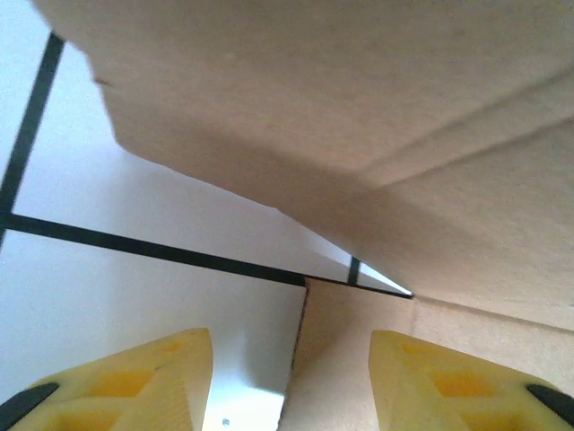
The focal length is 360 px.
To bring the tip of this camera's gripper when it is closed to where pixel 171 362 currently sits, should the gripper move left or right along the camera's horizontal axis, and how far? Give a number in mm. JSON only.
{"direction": "left", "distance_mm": 25}

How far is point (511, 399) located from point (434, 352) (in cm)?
1.8

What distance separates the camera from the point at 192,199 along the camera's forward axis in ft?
0.337

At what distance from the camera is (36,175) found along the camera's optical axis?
90mm

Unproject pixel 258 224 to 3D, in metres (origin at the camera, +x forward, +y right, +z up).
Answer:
(0.109, -0.008, -0.002)

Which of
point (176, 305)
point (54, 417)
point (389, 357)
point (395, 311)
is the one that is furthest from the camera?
point (395, 311)

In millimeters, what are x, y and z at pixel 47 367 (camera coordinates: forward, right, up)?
(88, -60, -38)

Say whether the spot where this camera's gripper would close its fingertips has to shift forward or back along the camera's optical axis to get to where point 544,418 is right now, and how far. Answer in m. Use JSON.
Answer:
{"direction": "back", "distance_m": 0.038}

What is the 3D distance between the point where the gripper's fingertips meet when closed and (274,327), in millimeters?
15

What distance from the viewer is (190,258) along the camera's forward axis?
0.333 ft

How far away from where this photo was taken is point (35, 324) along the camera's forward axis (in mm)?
88

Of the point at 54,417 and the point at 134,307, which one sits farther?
the point at 134,307

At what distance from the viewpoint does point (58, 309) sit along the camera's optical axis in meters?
0.090

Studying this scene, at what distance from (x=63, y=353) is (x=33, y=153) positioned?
52 mm

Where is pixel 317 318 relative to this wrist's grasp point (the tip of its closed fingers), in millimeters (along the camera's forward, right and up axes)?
(19, 9, 2)

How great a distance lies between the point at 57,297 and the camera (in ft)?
0.296

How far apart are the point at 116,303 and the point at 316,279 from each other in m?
0.059

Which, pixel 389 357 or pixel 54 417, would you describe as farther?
pixel 389 357

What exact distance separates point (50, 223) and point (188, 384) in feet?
0.180

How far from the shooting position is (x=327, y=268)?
115 millimetres

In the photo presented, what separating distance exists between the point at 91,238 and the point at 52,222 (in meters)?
0.010

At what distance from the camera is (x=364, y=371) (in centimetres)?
11.7

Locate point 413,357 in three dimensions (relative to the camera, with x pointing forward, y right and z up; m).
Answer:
(0.074, 0.027, -0.030)

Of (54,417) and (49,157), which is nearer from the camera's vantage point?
(54,417)

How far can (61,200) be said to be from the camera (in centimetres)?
9.2

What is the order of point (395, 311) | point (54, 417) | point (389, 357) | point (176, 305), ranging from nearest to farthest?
point (54, 417) → point (389, 357) → point (176, 305) → point (395, 311)
